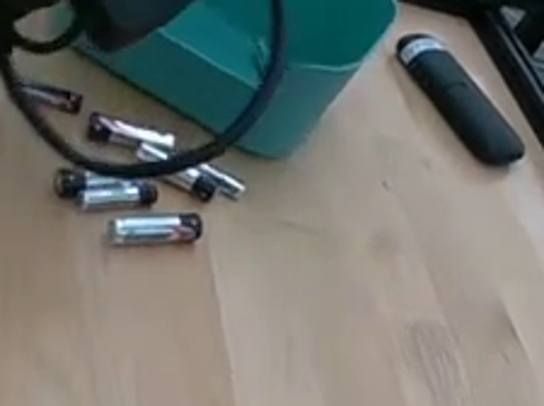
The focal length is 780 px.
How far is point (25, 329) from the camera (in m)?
0.349
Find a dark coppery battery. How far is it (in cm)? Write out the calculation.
Location: (151, 230)
Edge pixels: (109, 232), (201, 226)
Span in the image = √((201 - 109)² + (232 - 226)²) = 92 px
Actual span ≈ 5.0 cm
Distance = focal length · actual span / span in the image = 780 · 5.0 / 92 = 42.4 cm
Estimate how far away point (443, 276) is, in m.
0.469
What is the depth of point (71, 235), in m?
0.393
